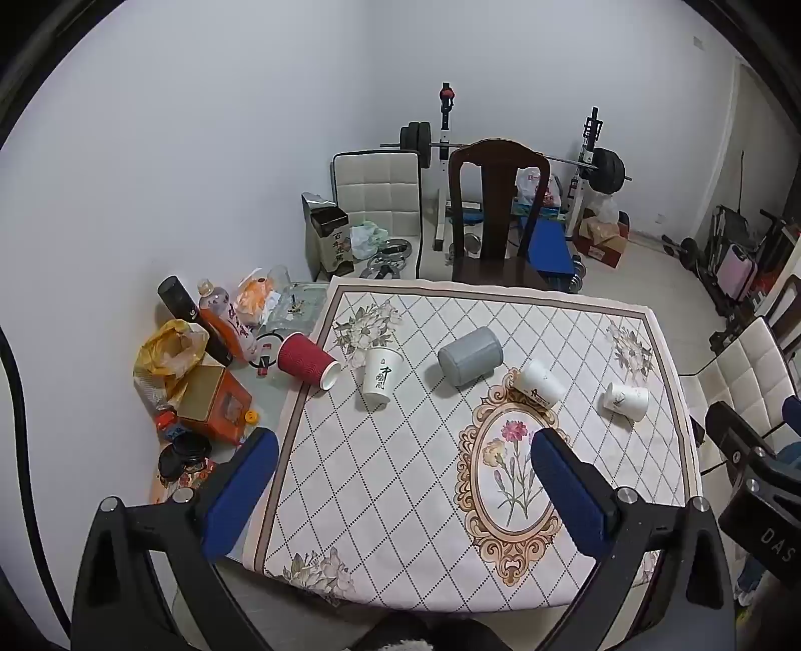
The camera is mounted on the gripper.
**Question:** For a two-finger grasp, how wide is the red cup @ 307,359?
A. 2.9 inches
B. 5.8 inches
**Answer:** A

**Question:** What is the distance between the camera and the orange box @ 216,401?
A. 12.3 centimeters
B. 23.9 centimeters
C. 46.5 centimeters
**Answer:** C

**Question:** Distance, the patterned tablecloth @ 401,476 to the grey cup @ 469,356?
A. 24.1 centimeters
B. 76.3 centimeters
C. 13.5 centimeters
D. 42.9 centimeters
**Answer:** A

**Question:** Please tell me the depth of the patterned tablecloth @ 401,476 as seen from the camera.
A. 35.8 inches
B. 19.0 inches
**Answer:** B

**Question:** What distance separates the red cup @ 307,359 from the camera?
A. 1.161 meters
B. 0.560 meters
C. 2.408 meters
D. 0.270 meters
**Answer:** B

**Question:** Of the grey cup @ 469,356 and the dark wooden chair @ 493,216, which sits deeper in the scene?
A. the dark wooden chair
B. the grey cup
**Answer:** A

